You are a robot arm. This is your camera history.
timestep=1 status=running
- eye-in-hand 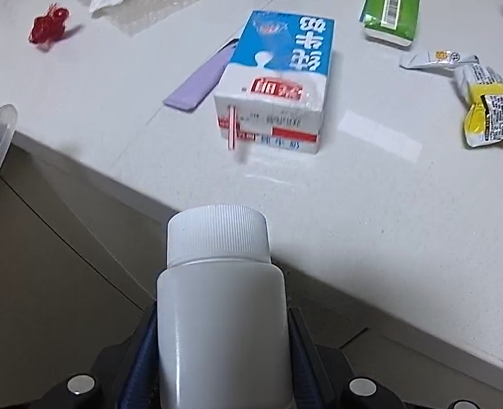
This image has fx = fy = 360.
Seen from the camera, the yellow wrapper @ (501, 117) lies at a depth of 8.5 inches.
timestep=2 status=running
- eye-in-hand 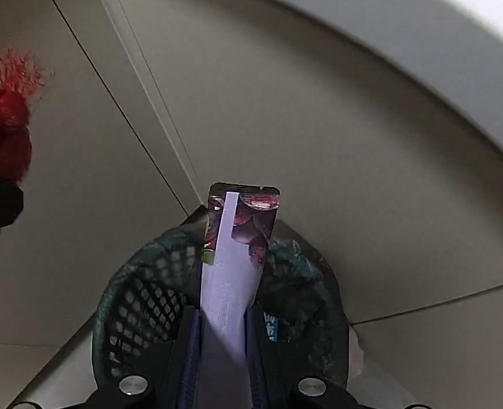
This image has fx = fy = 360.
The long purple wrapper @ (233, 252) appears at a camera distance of 5.0 inches.
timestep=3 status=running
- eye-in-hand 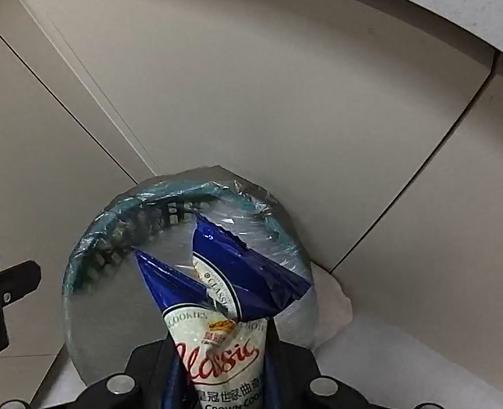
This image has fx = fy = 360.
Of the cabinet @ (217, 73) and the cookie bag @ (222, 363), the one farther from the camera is the cabinet.
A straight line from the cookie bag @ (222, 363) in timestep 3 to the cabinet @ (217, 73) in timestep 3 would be 8.7 inches long.
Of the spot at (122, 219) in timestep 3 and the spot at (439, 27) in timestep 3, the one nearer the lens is the spot at (439, 27) in timestep 3.
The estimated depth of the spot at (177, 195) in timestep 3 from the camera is 15.2 inches.
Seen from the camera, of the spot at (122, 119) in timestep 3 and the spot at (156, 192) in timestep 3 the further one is the spot at (122, 119) in timestep 3.
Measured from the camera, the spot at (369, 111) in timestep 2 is 7.1 inches away.
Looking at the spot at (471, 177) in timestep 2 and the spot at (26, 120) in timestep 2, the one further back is the spot at (471, 177) in timestep 2.
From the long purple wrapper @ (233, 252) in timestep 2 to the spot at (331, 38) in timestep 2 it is 4.4 inches.
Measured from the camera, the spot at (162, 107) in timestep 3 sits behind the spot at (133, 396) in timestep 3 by 12.3 inches.
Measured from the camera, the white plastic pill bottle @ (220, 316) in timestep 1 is 3.8 inches away.
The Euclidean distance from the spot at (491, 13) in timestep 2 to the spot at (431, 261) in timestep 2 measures 7.8 inches.
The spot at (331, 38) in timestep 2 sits 6.2 inches from the camera.
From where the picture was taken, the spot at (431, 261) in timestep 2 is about 9.4 inches away.
